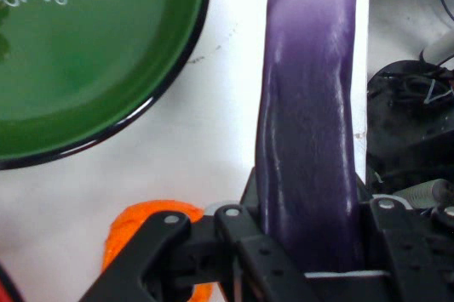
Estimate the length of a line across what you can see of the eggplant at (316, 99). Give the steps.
Physical size ~ 2.8 cm
Edge pixels: (261, 101), (349, 99)
Size in pixels = sqrt((349 - 261)**2 + (101 - 99)**2) = 88 px
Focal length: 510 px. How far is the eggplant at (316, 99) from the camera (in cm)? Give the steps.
Distance = focal length * physical size / size in pixels = 510 * 2.8 / 88 = 16.2 cm
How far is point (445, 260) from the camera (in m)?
0.146
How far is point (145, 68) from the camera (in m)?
0.287
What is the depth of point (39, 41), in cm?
29.9
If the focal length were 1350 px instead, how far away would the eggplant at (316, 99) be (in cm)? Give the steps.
Distance = focal length * physical size / size in pixels = 1350 * 2.8 / 88 = 43.0 cm
